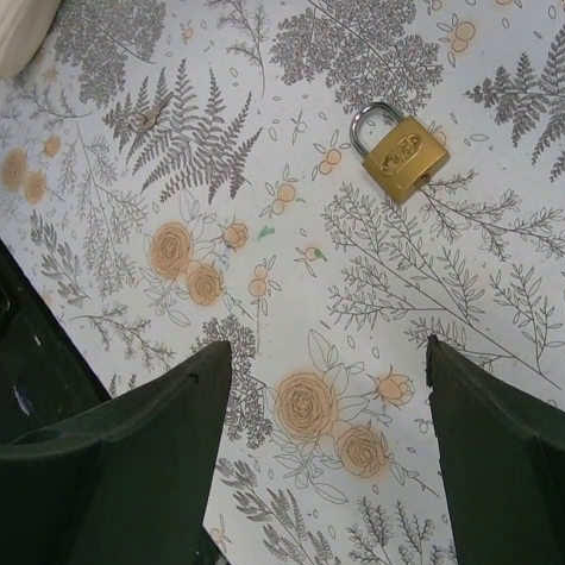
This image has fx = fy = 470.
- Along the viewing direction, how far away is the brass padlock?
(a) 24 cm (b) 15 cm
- a
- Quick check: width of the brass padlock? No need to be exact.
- 4 cm.
